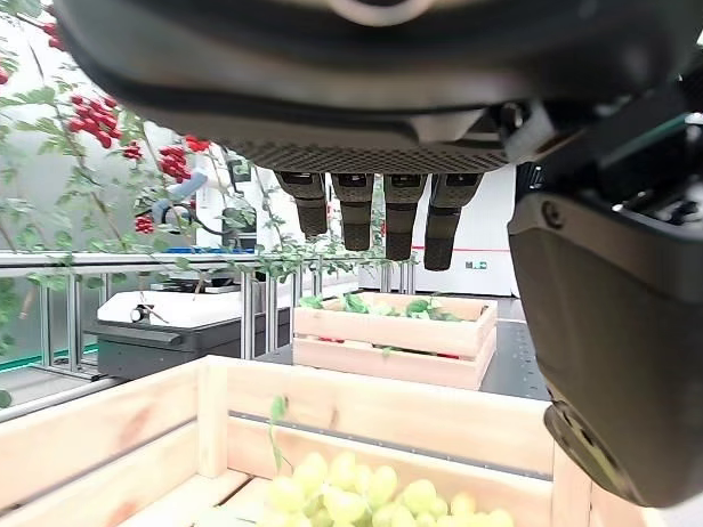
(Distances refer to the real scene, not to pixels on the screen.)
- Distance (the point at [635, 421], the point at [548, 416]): 2.8 cm
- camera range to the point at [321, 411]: 37.6 cm
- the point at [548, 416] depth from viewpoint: 9.5 cm
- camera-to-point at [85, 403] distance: 31.2 cm
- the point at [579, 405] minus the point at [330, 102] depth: 2.4 cm
